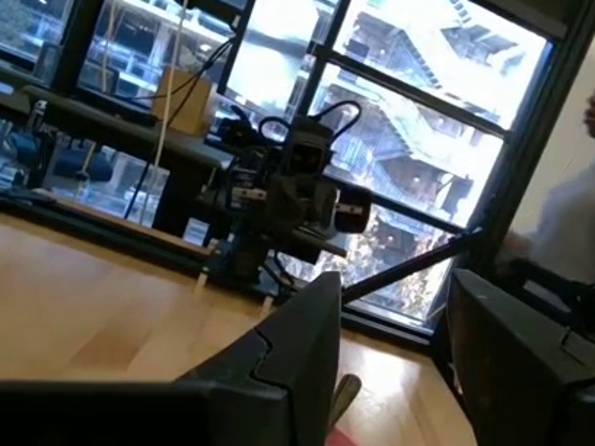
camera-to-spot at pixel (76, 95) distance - 110.6 cm
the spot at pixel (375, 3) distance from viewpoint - 292.1 cm
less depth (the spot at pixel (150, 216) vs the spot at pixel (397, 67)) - The spot at pixel (150, 216)
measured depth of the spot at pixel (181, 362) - 50.4 cm
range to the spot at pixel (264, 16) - 99.7 cm
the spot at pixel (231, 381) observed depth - 6.1 cm
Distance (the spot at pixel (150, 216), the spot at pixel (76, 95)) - 32.2 cm
